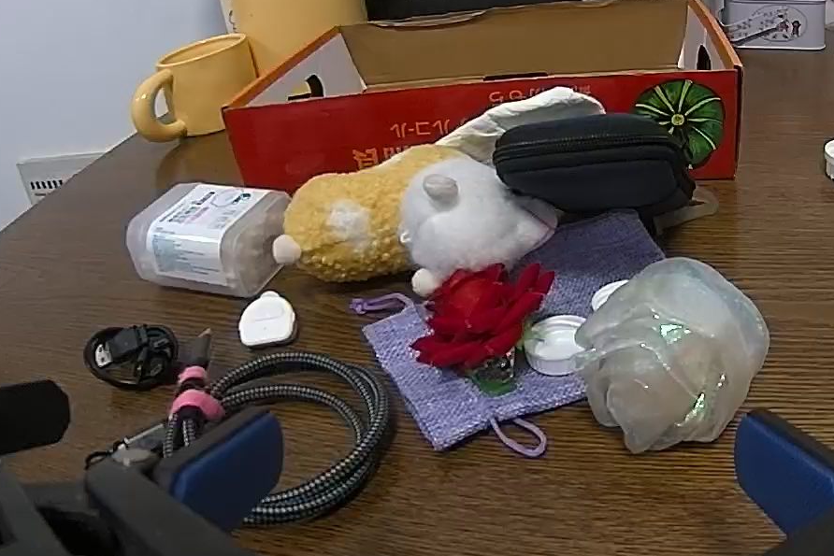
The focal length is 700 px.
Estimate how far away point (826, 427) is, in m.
0.23
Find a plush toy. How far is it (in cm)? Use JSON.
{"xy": [434, 206], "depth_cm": 27.8}
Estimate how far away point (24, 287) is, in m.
0.40
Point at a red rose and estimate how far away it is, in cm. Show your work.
Pixel: (481, 311)
Opposite edges: (446, 367), (504, 269)
Size in pixels = √((504 − 446)² + (367 − 269)²) = 114 px
Physical size ≈ 4.4 cm
Distance from the camera = focal length × physical size / size in pixels = 700 × 4.4 / 114 = 27.0 cm
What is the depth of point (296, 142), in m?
0.42
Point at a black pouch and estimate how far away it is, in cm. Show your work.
Pixel: (584, 163)
Opposite edges: (493, 155), (688, 170)
Size in pixels = √((688 − 493)² + (170 − 155)²) = 196 px
Physical size ≈ 7.8 cm
Distance from the camera = focal length × physical size / size in pixels = 700 × 7.8 / 196 = 27.9 cm
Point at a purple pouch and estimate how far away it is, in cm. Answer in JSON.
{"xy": [605, 248], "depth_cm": 32.3}
